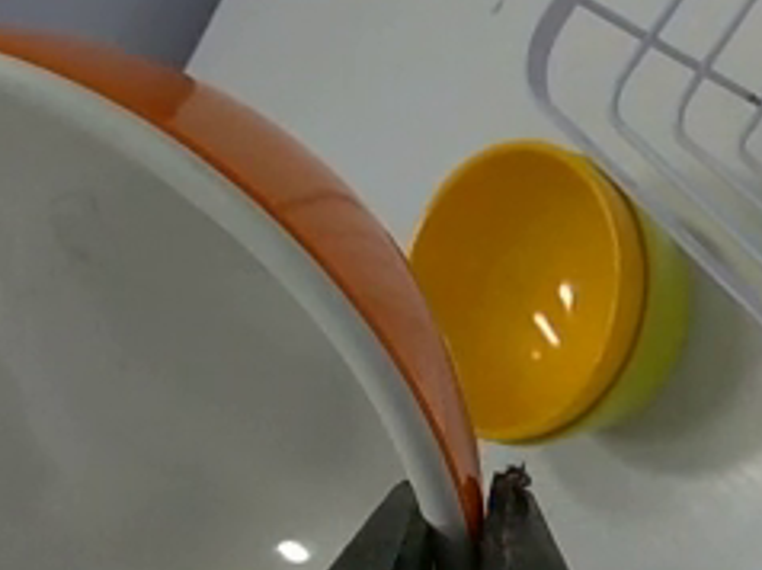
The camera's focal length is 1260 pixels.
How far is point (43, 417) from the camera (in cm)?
18.2
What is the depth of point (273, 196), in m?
0.124
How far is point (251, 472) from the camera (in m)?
0.180
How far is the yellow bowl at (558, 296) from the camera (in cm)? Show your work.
Real span ≈ 11.2 cm
Opposite edges: (501, 144), (610, 421)
Span in the image = √((610 − 501)² + (421 − 144)²) = 298 px
Distance = focal length × real span ÷ span in the image = 1260 × 11.2 ÷ 298 = 47.4 cm
